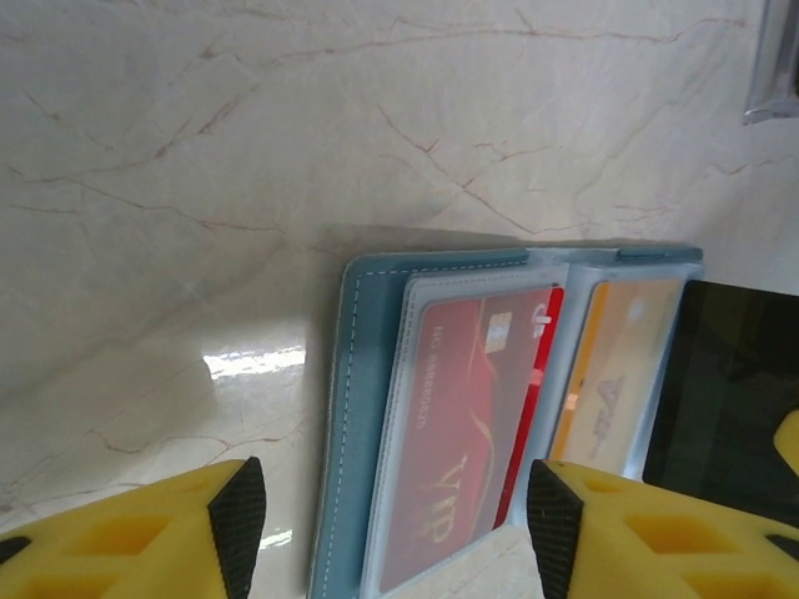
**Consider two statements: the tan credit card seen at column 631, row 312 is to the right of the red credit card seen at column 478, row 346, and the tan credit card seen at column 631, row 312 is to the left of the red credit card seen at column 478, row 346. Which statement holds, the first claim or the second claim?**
The first claim

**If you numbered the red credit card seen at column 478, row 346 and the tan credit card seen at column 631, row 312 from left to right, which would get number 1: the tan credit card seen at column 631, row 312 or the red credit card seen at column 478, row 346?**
The red credit card

